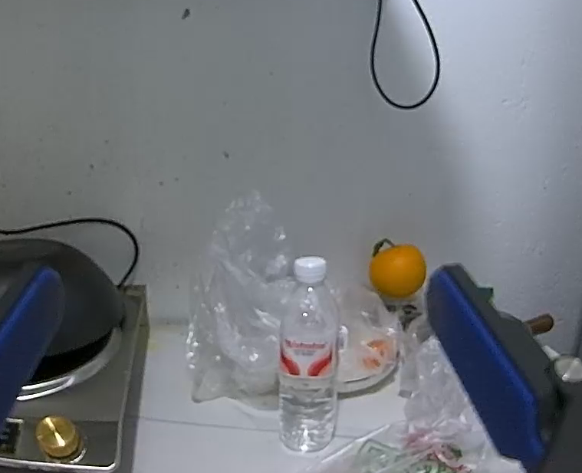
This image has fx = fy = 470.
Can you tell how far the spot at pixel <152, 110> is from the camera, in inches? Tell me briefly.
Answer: Looks like 28.5 inches.
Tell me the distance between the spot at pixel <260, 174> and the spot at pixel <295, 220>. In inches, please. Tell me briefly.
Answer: roughly 4.0 inches
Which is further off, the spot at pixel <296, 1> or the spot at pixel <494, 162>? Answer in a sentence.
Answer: The farther one is the spot at pixel <494, 162>.
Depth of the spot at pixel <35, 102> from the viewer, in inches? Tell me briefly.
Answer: Around 26.9 inches.
